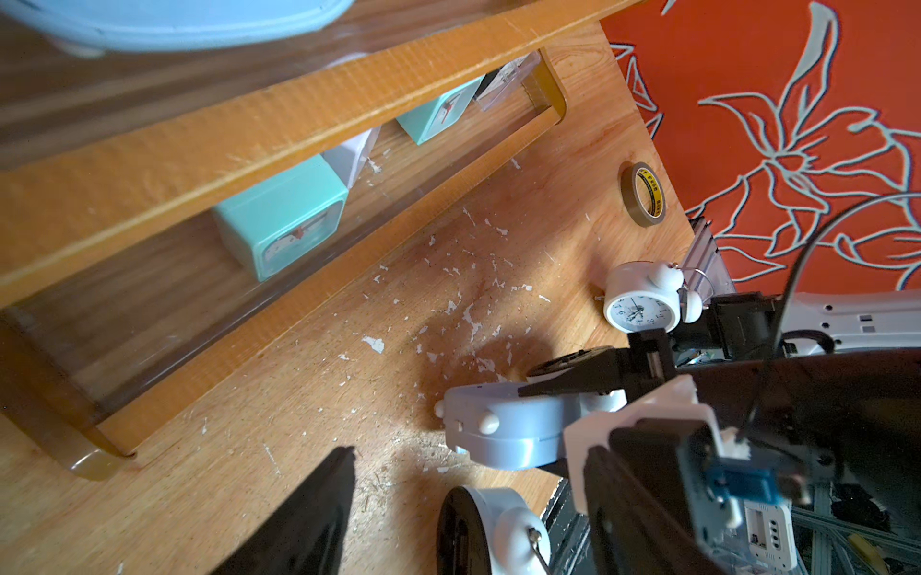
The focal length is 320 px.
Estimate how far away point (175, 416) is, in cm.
16.9
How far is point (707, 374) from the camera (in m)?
0.198
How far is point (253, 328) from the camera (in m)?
0.194
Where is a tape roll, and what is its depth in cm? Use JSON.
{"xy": [643, 195], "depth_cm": 54.2}
